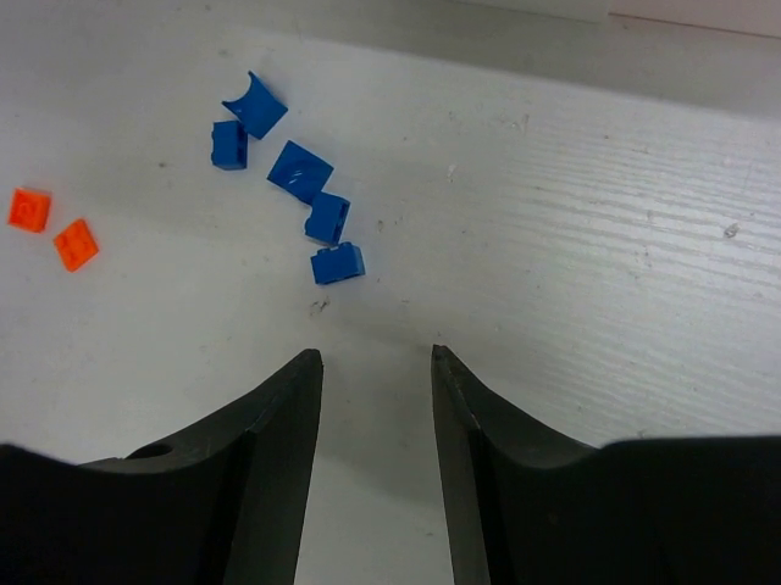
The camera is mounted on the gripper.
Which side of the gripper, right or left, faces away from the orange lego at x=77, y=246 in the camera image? right
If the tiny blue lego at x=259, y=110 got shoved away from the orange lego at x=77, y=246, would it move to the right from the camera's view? yes
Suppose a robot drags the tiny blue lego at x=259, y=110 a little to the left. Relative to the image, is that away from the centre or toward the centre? away from the centre
